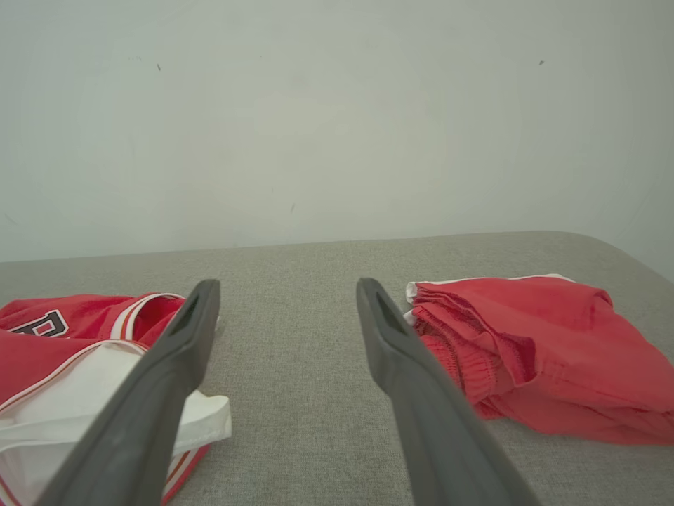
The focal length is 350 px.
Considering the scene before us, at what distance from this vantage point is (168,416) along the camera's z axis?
0.212 ft

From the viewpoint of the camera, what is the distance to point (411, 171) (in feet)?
1.845

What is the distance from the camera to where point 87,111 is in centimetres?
50.4

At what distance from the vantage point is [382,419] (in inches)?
8.68

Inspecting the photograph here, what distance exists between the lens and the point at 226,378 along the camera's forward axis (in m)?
0.245

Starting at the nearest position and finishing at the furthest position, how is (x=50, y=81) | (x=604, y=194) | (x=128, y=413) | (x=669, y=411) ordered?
(x=128, y=413)
(x=669, y=411)
(x=50, y=81)
(x=604, y=194)

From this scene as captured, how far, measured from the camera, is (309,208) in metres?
0.588

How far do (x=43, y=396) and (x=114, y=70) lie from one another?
1.662 ft

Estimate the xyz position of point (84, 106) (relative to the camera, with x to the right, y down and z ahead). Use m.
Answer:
(-0.405, -0.237, 0.501)

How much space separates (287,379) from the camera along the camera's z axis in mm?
244

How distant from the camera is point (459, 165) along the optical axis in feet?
1.836

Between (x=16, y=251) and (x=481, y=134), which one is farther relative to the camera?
(x=16, y=251)

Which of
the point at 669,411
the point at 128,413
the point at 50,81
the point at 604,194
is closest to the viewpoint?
the point at 128,413

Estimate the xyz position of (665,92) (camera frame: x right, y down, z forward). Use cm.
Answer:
(46.6, -22.8, 51.3)

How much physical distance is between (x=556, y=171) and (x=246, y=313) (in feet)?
1.727

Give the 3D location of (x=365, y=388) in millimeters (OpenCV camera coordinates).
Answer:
(19, 93, 240)

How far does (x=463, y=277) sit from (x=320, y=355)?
0.180 m

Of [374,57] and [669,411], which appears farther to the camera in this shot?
[374,57]

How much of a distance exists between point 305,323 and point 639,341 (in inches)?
9.18

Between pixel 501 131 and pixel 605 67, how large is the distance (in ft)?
0.500

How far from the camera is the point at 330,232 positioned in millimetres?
609

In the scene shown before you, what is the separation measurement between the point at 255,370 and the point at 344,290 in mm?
122

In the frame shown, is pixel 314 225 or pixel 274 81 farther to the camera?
pixel 314 225
